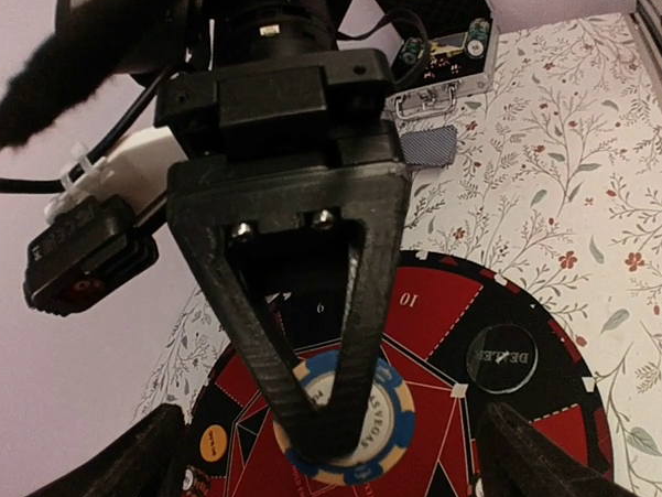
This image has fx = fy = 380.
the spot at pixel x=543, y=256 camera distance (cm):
30.8
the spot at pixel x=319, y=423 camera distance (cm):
9.2
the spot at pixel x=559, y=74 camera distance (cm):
41.7
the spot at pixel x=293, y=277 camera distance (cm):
13.0
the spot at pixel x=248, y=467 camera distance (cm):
35.7
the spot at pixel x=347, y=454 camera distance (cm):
9.1
